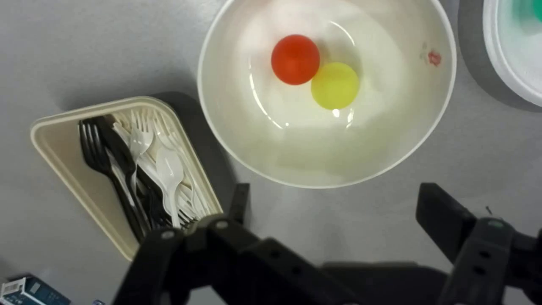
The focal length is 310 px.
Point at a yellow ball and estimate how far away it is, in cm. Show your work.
Position in the image: (335, 81)
Edges: (318, 103), (352, 69)
Apparent span = √((352 − 318)² + (103 − 69)²) = 48 px
Physical span ≈ 3.9 cm
Distance = focal length × physical span ÷ apparent span = 310 × 3.9 ÷ 48 = 25.2 cm
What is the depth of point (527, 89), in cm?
27.0
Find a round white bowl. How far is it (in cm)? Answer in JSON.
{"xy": [315, 147], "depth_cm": 29.8}
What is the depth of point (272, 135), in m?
0.297
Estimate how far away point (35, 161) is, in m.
0.385
